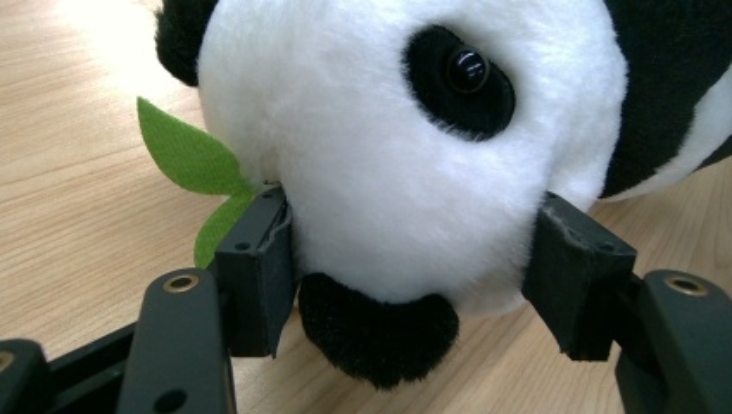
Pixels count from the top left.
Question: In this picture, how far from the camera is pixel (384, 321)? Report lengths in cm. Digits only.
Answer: 8.3

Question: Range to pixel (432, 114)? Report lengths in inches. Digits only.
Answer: 3.3

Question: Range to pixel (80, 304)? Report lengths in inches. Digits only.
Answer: 4.8

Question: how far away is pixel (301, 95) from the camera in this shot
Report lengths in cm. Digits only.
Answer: 9.0

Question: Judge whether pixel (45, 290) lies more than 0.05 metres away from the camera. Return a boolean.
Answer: True

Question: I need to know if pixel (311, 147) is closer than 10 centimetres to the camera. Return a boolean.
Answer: True

